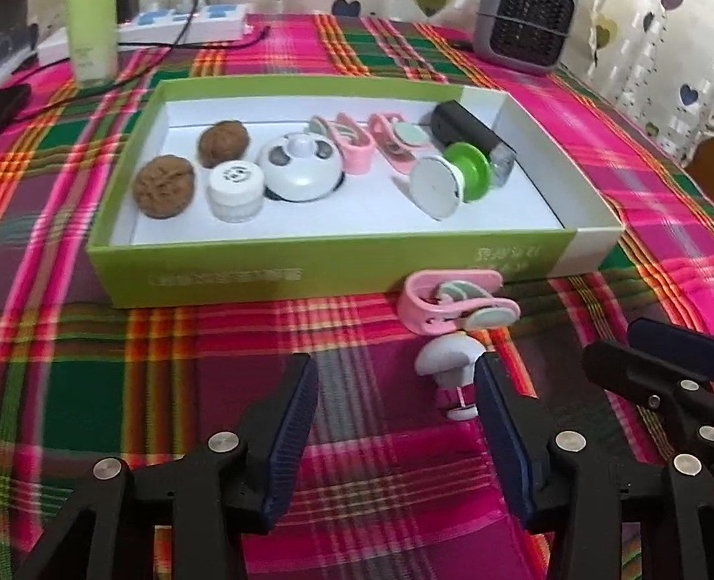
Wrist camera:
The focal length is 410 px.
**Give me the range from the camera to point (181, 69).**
Around 0.296 metres.

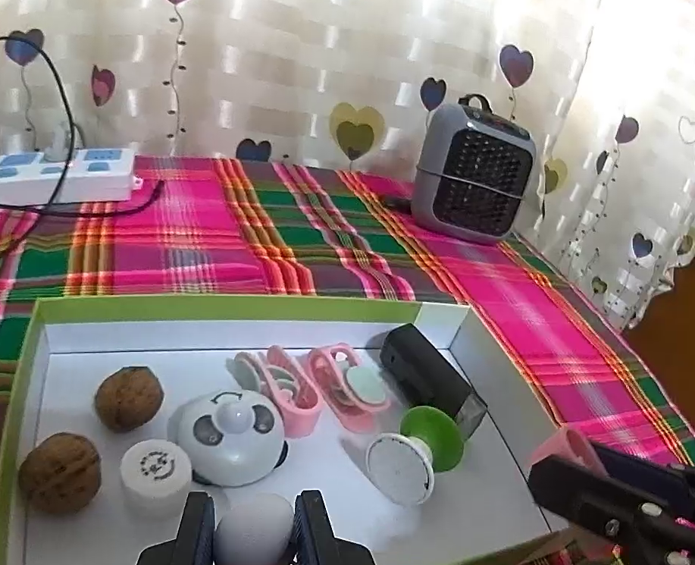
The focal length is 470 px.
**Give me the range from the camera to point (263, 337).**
Around 0.237 metres.

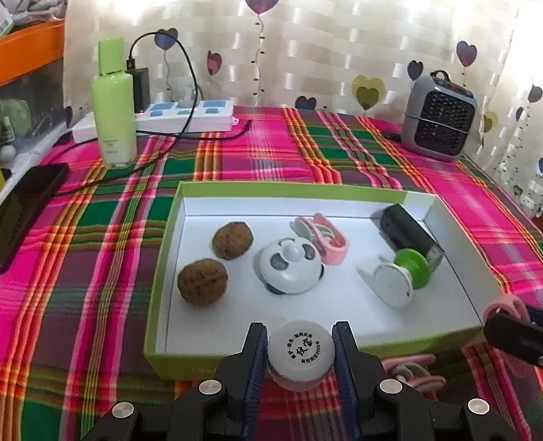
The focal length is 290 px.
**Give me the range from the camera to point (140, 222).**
Around 0.238 metres.

